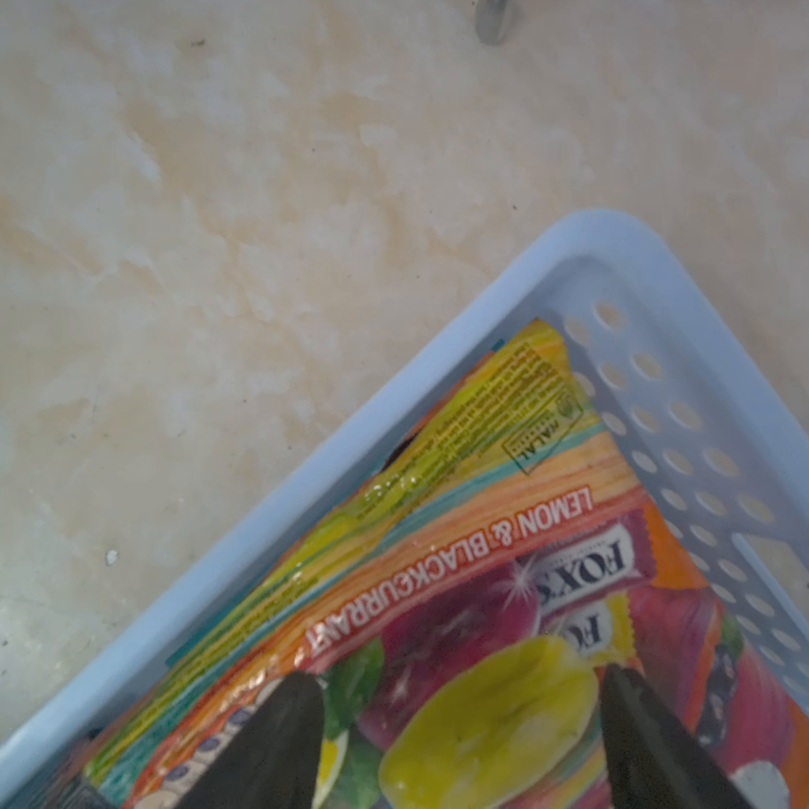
[INFO] the upended orange bag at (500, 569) alignment move from the tool axis: Right 1 cm and up 1 cm
